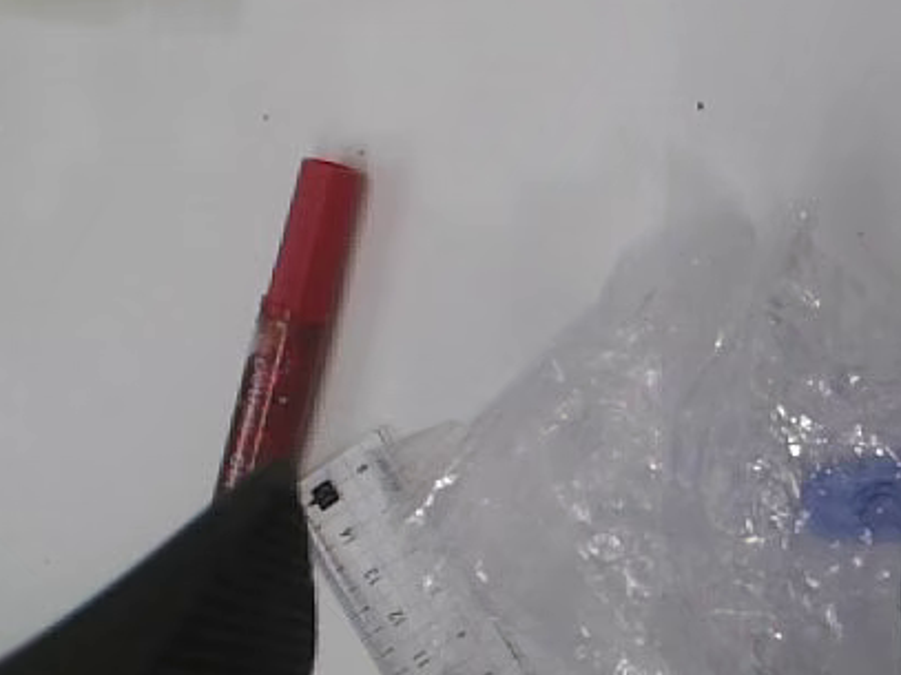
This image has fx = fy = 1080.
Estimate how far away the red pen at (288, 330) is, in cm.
21.6
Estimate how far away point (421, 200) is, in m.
0.224
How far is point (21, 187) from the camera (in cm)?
24.1
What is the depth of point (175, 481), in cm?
24.1
